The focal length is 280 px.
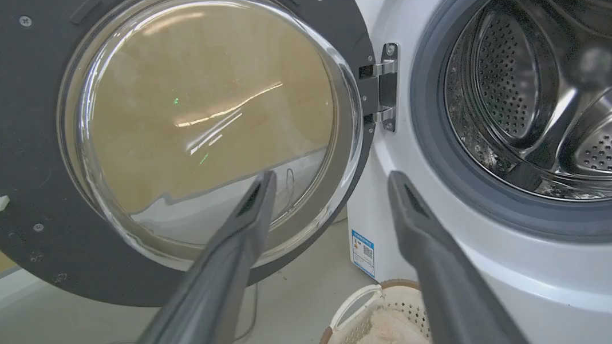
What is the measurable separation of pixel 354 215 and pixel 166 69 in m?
0.457

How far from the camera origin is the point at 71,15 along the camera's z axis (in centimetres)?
26.1

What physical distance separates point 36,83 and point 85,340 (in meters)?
0.634

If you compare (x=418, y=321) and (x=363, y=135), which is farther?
(x=418, y=321)

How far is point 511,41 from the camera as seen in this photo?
578 mm

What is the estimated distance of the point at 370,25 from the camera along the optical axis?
40.5cm

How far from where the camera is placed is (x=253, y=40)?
1.024ft

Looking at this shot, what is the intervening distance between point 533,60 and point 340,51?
49.2 centimetres

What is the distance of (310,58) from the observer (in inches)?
13.53

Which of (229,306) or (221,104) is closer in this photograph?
(229,306)

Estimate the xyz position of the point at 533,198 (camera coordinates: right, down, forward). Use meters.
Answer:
(0.309, 0.036, 0.354)

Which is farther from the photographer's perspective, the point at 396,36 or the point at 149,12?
the point at 396,36

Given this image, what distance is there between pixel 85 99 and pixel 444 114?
46.8 centimetres

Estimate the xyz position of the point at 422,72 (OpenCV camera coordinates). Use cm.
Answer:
(16.6, -14.1, 38.1)

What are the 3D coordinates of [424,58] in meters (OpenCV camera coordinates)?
(0.165, -0.159, 0.372)

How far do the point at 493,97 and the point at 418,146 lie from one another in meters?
0.386

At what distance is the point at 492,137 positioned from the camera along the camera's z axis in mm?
664

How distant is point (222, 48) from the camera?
1.017 feet

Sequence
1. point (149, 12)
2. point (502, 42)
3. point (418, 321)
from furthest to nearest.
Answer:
point (502, 42) → point (418, 321) → point (149, 12)

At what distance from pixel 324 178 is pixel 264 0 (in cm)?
24.5

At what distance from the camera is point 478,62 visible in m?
0.654

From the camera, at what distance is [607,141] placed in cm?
50.0

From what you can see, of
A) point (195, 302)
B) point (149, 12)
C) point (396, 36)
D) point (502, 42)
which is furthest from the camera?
point (502, 42)
